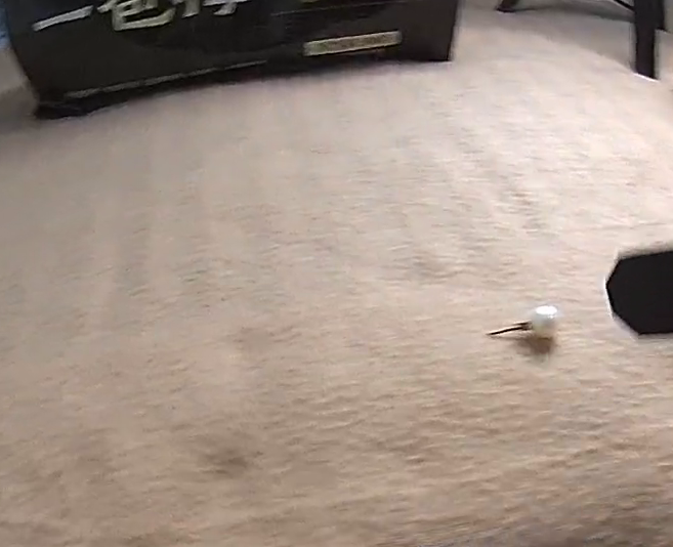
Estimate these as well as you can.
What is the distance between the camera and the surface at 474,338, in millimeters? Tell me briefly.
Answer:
It's roughly 162 mm from the lens.
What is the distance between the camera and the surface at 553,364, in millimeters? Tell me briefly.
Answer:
It's roughly 153 mm from the lens.
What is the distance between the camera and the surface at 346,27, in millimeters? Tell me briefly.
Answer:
It's roughly 308 mm from the lens.
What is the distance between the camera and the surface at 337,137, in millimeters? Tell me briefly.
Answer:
It's roughly 255 mm from the lens.
